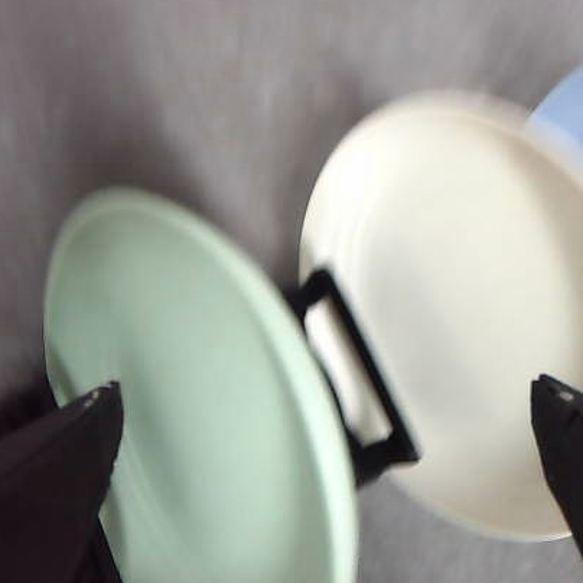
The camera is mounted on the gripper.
Query: Distance from the jaw tips to the green plate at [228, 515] along the approach axis? (in m) Tell me briefly.
Result: The green plate: 0.097 m.
Query: What lateral offset separates the green plate from the gripper's fingertips? (in m) Tell me briefly.
Result: Roughly 0.040 m to the left.
Query: To line the tool tip up with the green plate, do you move up or down in the image? Tell me briefly.
Result: Down, in the camera frame.
